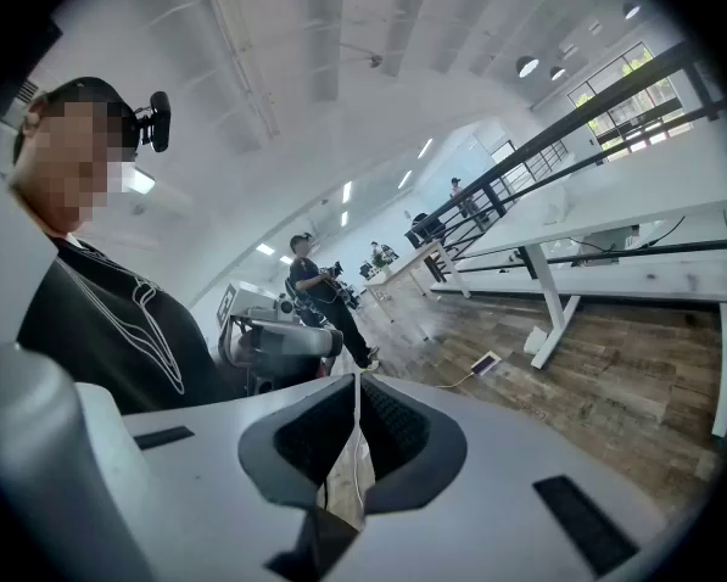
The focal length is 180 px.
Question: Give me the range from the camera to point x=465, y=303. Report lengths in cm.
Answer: Around 199.3 cm.

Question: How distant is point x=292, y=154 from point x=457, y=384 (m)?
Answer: ~3.437 m

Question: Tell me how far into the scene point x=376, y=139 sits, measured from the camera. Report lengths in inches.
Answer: That's 104.6 in.

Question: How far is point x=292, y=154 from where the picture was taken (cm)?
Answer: 229.1 cm or so.

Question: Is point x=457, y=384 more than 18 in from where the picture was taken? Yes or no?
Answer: Yes

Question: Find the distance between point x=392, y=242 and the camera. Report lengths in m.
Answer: That's 5.546 m.

